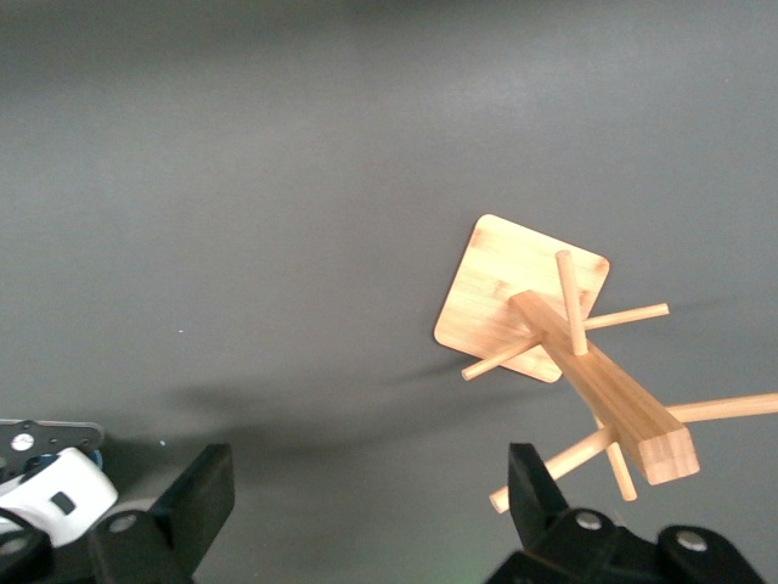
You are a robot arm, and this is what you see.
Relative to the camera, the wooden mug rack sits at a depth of 515 mm.
